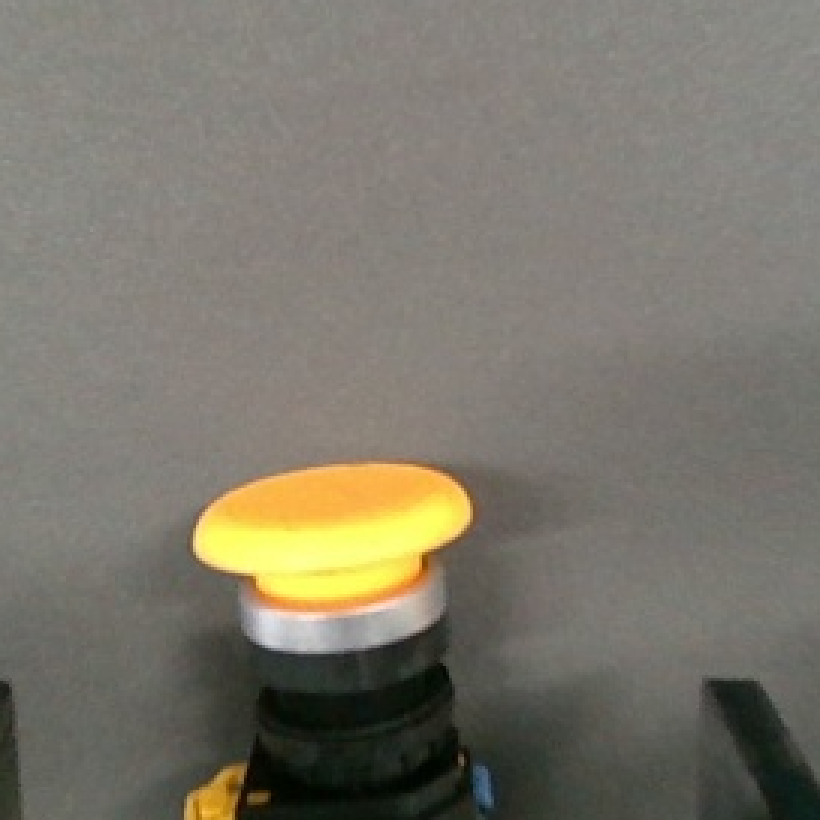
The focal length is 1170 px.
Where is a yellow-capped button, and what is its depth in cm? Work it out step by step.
Pixel: (339, 535)
Endpoints: (194, 545), (461, 528)
Size in the image = sqrt((461 - 194)**2 + (545 - 528)**2) = 268 px
True size ~ 3.7 cm
Depth = focal length * true size / size in the image = 1170 * 3.7 / 268 = 16.2 cm
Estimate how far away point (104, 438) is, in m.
0.184
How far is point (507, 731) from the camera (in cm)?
18.7
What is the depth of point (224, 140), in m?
0.182
